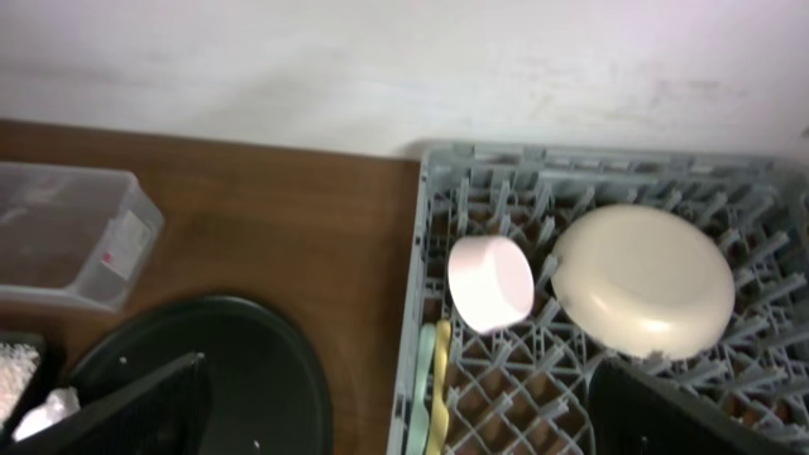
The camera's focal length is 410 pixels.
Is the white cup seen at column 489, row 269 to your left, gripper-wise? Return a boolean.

False

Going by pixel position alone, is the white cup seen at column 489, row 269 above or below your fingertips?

Above.

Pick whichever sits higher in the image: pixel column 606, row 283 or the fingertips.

Pixel column 606, row 283.

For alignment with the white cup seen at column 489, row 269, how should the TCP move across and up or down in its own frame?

9.6 centimeters right / 16.2 centimeters down.

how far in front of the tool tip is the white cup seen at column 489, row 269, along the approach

32.4 centimeters.

